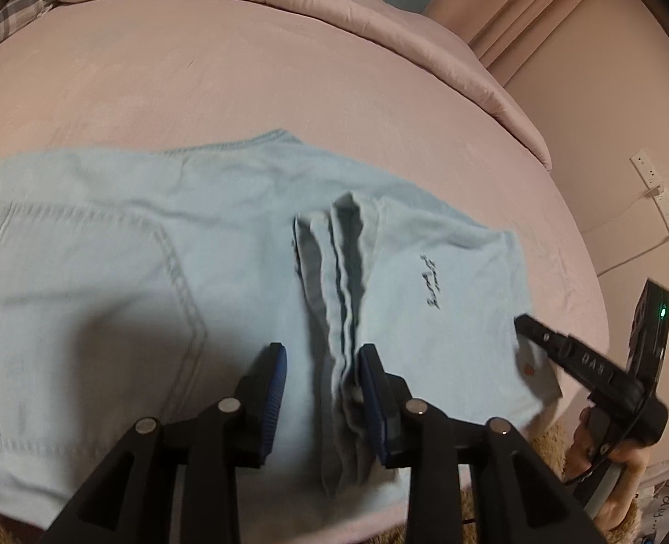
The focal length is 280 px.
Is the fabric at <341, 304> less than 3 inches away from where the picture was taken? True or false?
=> False.
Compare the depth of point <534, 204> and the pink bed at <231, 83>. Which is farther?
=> Point <534, 204>.
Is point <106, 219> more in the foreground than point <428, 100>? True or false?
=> True.
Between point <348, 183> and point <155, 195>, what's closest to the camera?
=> Point <155, 195>.
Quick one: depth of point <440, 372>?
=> ~5.2 inches.
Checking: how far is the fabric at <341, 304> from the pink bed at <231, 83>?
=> ~7.2 inches.
